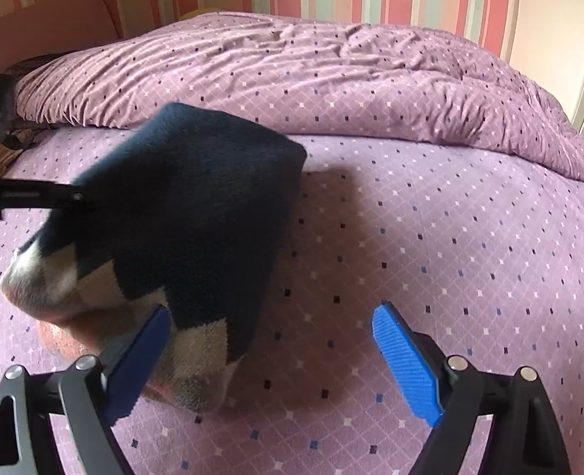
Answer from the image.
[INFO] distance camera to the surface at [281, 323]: 10.7 inches.
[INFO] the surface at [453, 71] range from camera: 20.6 inches.
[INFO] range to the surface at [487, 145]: 19.2 inches.
